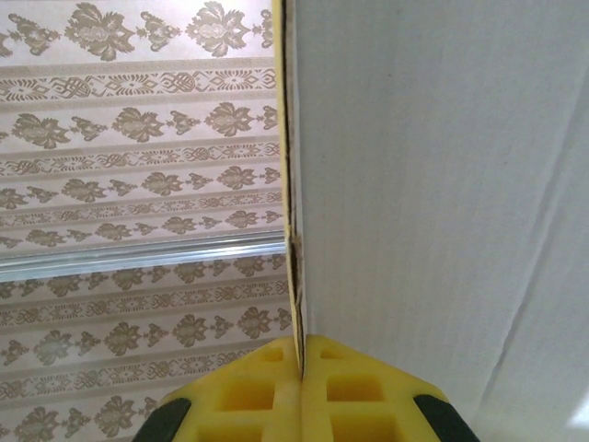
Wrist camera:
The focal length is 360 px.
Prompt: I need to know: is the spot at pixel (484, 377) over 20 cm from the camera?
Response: No.

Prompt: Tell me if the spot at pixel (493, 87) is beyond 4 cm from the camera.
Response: Yes.

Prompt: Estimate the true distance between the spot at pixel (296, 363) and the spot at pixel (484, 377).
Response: 8.4 cm.

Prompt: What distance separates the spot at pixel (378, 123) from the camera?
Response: 7.3 cm.

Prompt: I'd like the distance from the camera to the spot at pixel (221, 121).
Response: 54.8 cm.

